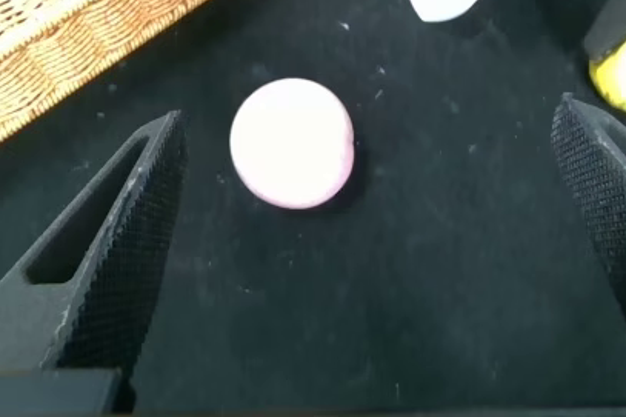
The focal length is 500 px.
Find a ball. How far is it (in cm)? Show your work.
Pixel: (293, 140)
Opposite edges: (292, 79), (292, 208)
Apparent span = 208 - 79 = 129 px
Physical span ~ 6.7 cm
Distance = focal length * physical span / apparent span = 500 * 6.7 / 129 = 26.0 cm
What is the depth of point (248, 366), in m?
0.254
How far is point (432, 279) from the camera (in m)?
0.274
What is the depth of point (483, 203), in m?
0.291
